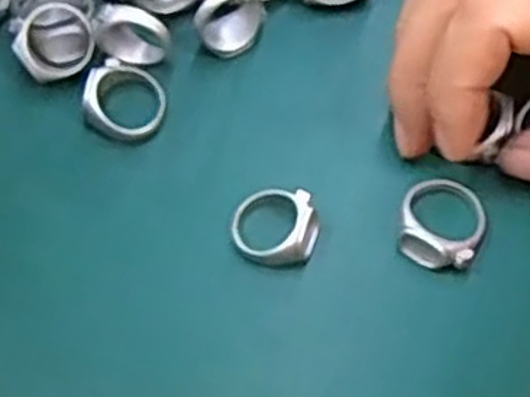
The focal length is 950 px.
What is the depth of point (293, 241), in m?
0.270
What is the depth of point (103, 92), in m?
0.284
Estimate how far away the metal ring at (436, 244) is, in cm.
27.2
